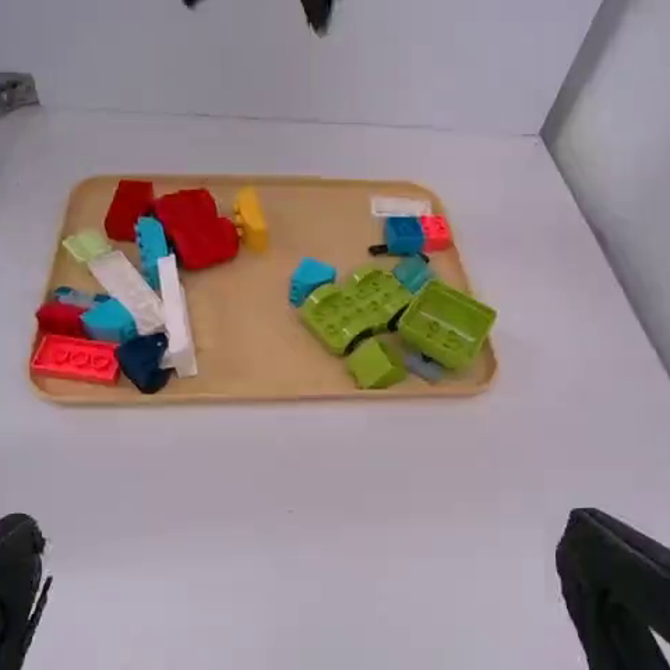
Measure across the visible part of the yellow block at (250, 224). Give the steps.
True size ≈ 6.3 cm
Endpoints: (240, 190), (259, 251)
Size in the image = sqrt((259 - 240)^2 + (251 - 190)^2) = 64 px
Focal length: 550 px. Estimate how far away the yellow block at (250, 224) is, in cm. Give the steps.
Depth = focal length * true size / size in the image = 550 * 6.3 / 64 = 54.1 cm
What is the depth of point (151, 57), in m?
0.61
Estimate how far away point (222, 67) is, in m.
0.62
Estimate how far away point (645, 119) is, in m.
0.56
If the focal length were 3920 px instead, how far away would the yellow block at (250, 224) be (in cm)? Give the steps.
Depth = focal length * true size / size in the image = 3920 * 6.3 / 64 = 385.9 cm
